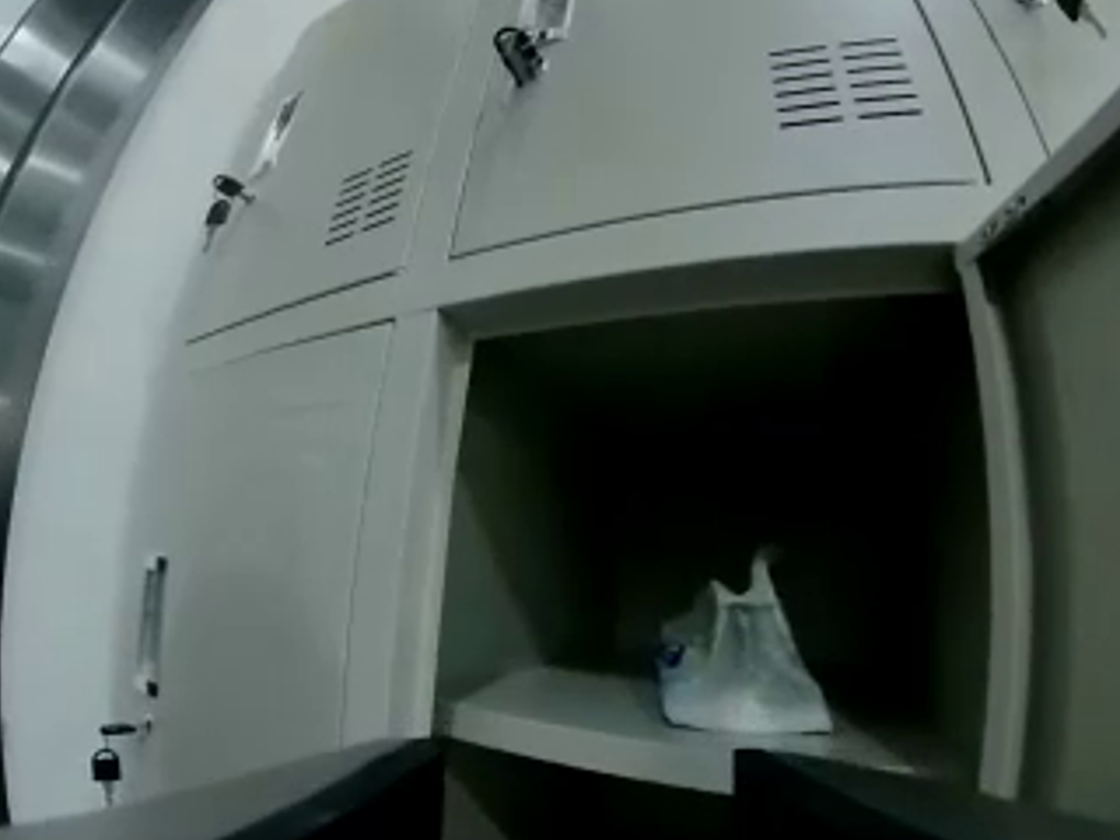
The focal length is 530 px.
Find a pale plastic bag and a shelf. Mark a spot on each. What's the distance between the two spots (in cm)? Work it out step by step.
Pale plastic bag: pixel (740, 652), depth: about 27.2 cm
Shelf: pixel (540, 722), depth: about 25.8 cm
Offset in the image plane: about 11.0 cm
Depth offset = 27.2 - 25.8 = 1.4 cm
Straight-line distance = sqrt(offset in the image plane^2 + depth offset^2) = sqrt(11.0^2 + 1.4^2) = 11.1 cm
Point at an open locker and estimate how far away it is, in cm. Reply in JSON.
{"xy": [712, 274], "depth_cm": 21.6}
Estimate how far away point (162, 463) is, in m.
0.35
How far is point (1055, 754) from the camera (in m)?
0.13
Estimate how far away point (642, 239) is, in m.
0.22
